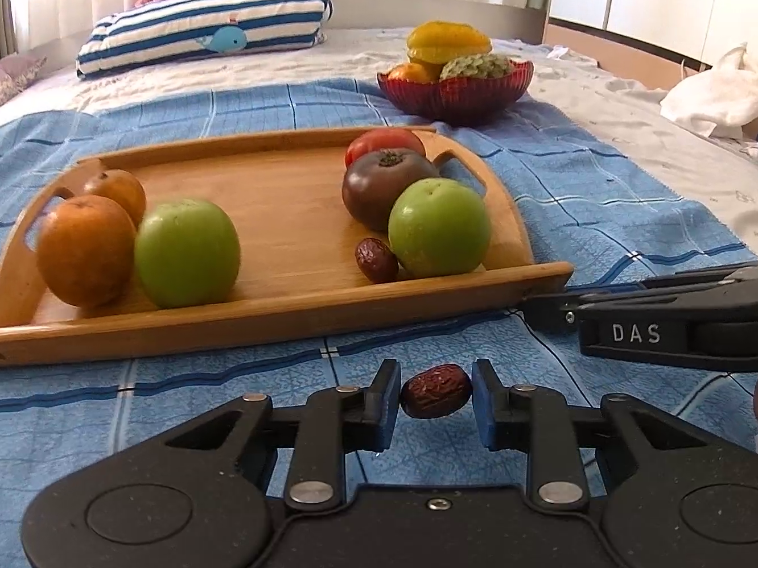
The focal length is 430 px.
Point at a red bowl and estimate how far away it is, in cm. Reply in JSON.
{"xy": [455, 94], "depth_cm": 49.0}
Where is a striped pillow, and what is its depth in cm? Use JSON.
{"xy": [206, 31], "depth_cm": 81.5}
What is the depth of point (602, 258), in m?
0.285
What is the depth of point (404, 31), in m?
1.352
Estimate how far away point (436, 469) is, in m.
0.157
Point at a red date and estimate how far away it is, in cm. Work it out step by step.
Location: (435, 399)
Opposite edges: (425, 371), (446, 416)
Size in pixels = √((446 - 425)² + (416 - 371)²) = 50 px
Physical size ≈ 1.7 cm
Distance from the camera = focal length × physical size / size in pixels = 430 × 1.7 / 50 = 14.6 cm
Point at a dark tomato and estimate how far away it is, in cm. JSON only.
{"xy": [383, 187], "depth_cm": 26.3}
